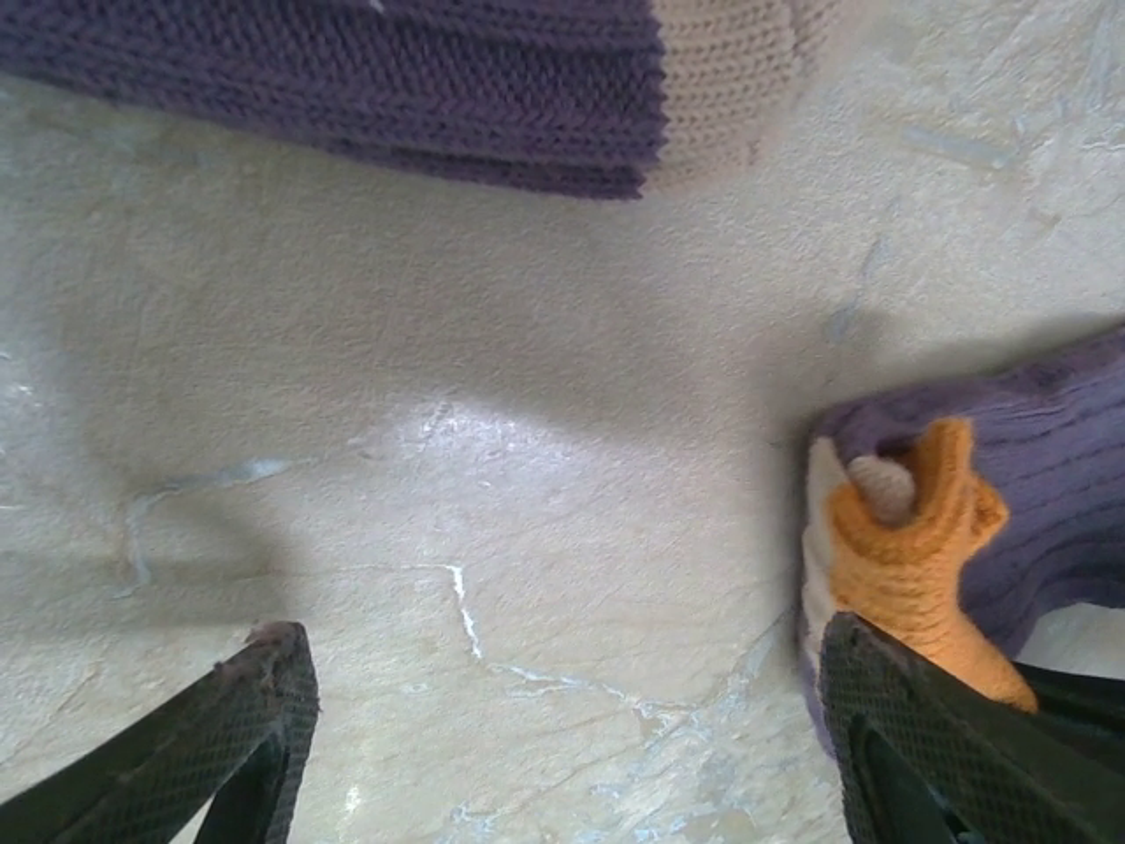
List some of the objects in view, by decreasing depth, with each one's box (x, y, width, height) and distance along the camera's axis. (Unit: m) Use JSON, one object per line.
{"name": "purple knitted sock", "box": [802, 329, 323, 424], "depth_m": 0.142}
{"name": "purple knitted sock", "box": [0, 0, 872, 199], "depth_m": 0.065}

